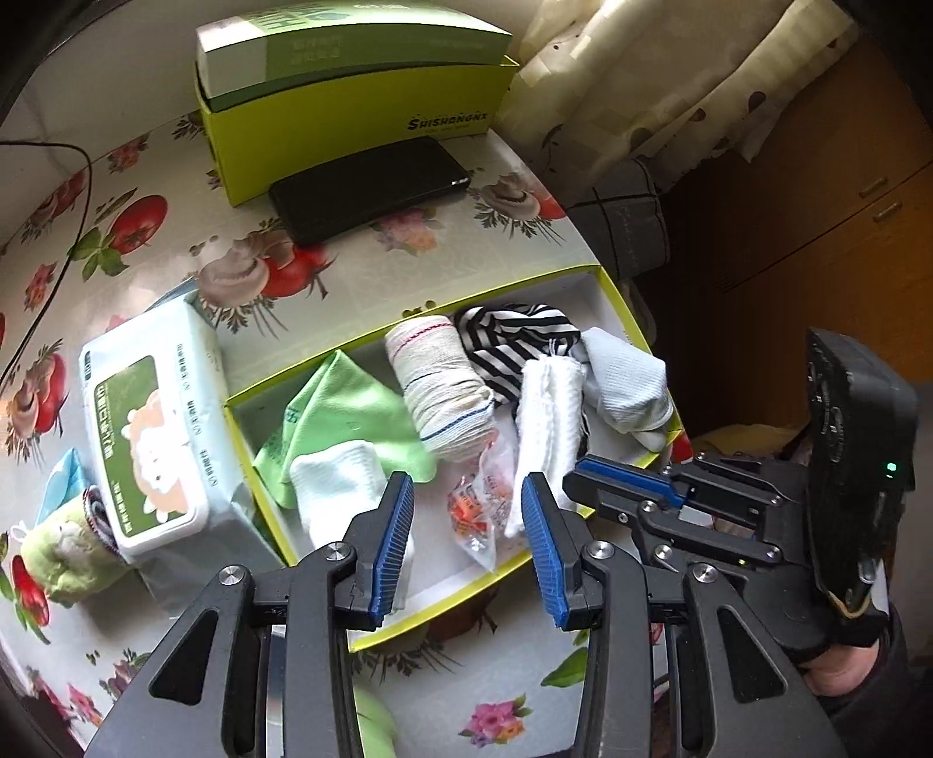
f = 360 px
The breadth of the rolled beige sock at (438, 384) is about 1.6in.
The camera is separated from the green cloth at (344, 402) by 7.3in.
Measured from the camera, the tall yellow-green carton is 8.5in away.
